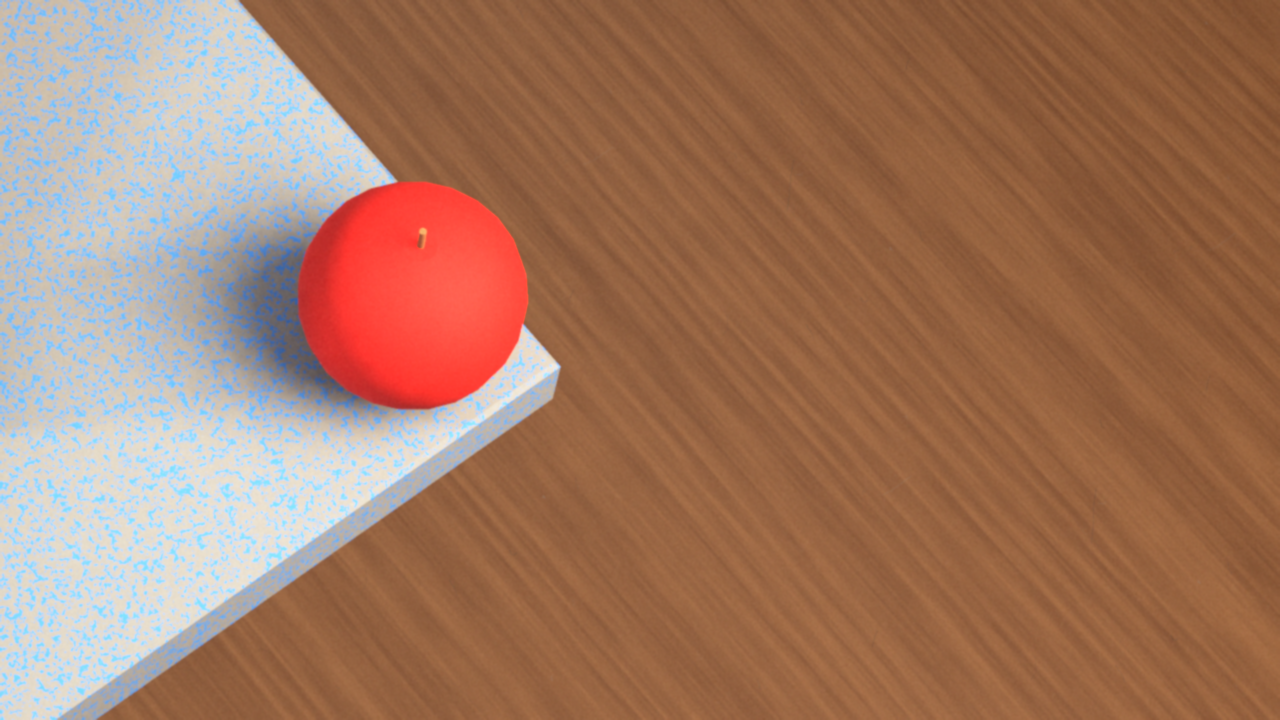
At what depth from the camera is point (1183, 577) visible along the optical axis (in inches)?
91.68

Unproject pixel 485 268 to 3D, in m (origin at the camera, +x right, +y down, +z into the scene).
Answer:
(-0.052, -0.031, 1.210)

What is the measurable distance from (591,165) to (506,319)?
1195mm

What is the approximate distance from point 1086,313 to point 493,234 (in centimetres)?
123.6

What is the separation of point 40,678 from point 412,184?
0.21 metres

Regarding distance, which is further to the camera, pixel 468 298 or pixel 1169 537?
pixel 1169 537

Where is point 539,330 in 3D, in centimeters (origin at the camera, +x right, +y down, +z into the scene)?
(-6.5, -1.9, 234.7)

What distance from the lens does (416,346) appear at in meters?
1.20

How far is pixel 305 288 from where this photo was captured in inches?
48.00

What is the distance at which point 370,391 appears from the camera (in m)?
1.22

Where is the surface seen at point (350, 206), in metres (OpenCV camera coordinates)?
(-0.098, -0.052, 1.222)

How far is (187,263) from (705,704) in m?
1.03

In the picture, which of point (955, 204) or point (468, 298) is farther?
point (955, 204)

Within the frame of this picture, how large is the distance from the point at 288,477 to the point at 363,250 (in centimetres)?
8.9

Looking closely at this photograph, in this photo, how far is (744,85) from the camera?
8.038ft

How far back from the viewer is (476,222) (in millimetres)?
1217

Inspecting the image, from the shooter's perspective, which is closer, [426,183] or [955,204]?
[426,183]

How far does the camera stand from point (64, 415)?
48.77 inches

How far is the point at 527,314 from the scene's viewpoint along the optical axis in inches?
92.56

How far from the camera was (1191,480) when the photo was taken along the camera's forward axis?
7.745 ft

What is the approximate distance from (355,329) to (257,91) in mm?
141
